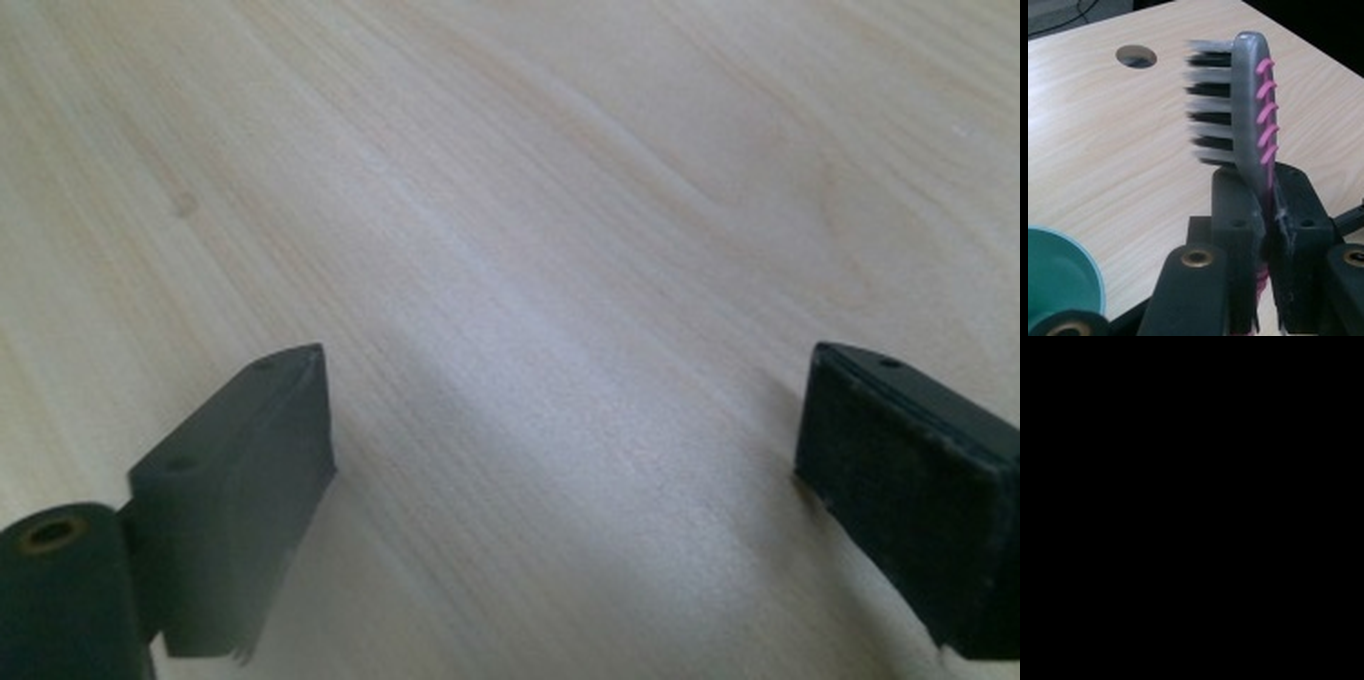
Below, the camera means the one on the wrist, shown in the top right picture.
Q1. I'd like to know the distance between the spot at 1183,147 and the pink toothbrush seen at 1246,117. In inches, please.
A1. 12.5

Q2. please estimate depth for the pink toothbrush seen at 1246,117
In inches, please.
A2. 3.4

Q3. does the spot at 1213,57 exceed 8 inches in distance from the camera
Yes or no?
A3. No.

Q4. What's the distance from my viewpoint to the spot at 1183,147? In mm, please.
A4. 402

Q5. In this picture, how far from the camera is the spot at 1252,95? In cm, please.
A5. 8.3

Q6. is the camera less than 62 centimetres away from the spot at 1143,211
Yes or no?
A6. Yes.

